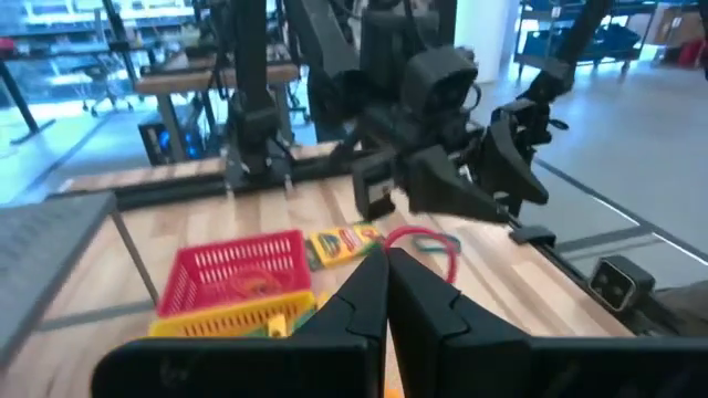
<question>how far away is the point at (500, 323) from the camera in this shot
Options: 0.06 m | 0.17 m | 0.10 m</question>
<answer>0.06 m</answer>
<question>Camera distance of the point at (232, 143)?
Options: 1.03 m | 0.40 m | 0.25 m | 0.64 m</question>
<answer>0.64 m</answer>
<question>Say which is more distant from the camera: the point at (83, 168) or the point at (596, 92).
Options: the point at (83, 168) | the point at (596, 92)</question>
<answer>the point at (596, 92)</answer>
